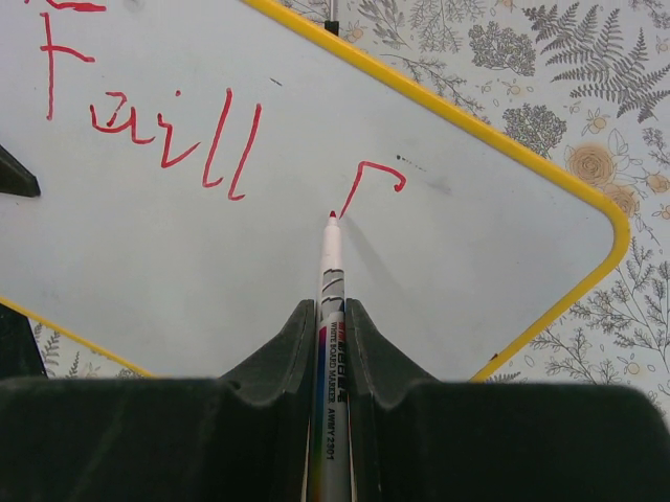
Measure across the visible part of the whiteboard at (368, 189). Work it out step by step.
True size ≈ 29.4 cm
Edge pixels: (41, 185), (597, 193)
Size in pixels = √((597 − 41)² + (193 − 185)²) = 556 px
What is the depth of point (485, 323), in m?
0.221
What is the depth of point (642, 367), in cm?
32.9
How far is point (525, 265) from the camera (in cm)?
20.0
